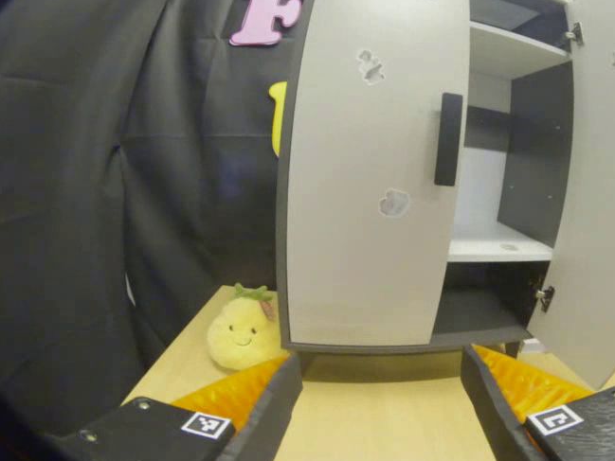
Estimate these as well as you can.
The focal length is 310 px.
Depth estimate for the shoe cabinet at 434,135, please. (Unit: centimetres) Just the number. 40.3
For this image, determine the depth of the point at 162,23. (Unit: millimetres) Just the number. 741
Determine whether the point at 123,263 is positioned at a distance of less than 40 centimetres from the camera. no
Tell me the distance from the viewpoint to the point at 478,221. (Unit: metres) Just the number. 0.721
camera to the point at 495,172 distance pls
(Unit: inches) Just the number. 26.5
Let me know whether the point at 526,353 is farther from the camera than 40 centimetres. yes
